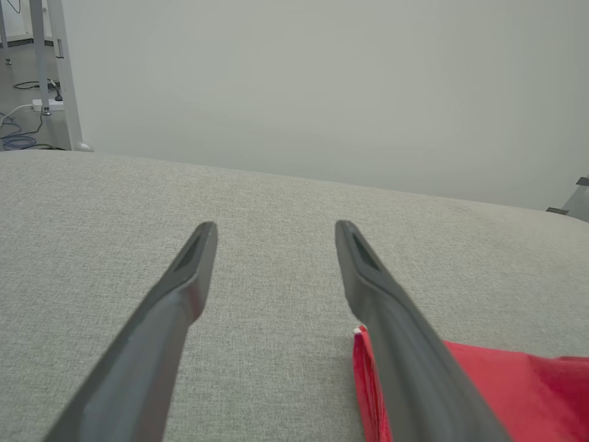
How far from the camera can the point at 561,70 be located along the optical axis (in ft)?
1.948

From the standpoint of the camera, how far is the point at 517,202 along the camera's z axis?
2.559 ft

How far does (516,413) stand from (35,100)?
1.859 m

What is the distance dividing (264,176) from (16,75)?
6.582ft

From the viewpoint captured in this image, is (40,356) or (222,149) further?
(222,149)

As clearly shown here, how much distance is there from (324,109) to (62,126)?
3.973ft

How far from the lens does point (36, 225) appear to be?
253 mm

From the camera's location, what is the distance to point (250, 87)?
58.3cm

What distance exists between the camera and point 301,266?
0.283 meters

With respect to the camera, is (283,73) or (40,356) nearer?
(40,356)

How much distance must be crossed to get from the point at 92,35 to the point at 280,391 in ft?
2.199

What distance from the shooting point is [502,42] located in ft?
1.835

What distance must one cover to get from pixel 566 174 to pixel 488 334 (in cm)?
69.9

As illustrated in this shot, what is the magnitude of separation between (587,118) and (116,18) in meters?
0.970

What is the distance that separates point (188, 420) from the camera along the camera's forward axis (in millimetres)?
169

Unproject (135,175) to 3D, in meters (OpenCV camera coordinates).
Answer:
(-0.201, -0.058, 0.360)

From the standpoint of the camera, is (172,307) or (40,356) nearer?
(172,307)

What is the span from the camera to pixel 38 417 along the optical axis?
0.149 metres

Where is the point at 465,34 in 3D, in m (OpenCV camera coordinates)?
(0.310, -0.338, 0.549)

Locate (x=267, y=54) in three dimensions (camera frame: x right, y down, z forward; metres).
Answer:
(-0.051, -0.314, 0.551)

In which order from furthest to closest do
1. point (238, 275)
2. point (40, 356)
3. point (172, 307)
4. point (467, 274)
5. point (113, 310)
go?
point (467, 274) > point (238, 275) > point (113, 310) > point (40, 356) > point (172, 307)

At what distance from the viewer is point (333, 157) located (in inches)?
26.85

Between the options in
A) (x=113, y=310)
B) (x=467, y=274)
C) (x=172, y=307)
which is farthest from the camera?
(x=467, y=274)
